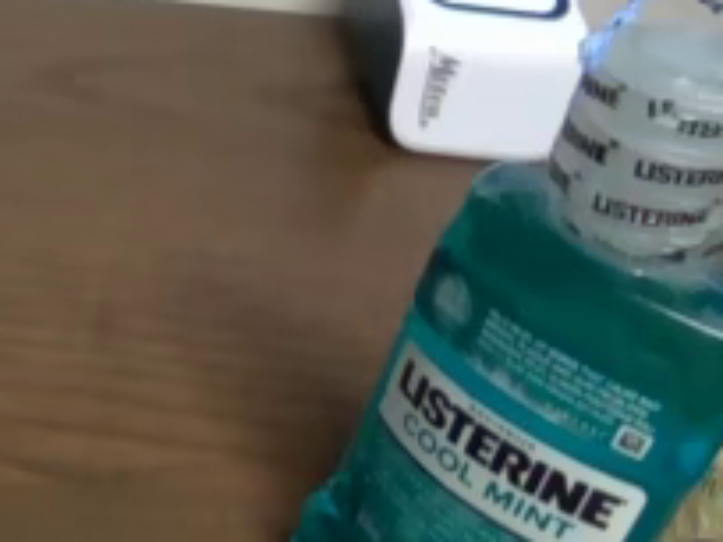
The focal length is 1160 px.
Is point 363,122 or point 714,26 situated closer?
point 714,26

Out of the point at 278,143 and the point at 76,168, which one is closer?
the point at 76,168

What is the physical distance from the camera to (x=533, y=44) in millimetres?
519

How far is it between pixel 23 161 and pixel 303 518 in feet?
0.68

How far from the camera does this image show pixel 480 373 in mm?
247

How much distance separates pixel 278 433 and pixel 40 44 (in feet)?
0.85

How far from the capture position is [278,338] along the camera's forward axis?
0.40m

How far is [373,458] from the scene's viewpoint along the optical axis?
0.28 metres

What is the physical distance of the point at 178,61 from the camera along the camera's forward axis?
21.76 inches

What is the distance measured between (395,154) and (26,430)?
0.819 ft

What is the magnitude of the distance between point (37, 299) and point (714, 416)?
229 mm

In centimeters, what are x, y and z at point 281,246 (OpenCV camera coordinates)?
(-3.2, -1.0, 44.9)

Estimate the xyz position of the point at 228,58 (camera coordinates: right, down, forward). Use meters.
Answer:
(-0.067, -0.106, 0.570)

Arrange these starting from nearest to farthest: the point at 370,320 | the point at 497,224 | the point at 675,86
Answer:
1. the point at 675,86
2. the point at 497,224
3. the point at 370,320

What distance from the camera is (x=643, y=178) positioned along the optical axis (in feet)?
0.71

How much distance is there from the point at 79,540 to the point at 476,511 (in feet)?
0.37

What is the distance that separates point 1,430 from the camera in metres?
0.33

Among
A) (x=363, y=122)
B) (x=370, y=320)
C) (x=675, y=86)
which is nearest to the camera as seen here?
(x=675, y=86)

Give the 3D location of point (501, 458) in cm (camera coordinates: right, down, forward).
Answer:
(2.7, 3.8, 25.2)

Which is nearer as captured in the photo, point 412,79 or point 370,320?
point 370,320

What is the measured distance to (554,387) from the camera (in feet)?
0.79

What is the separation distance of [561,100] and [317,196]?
0.12 metres

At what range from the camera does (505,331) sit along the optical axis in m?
0.24
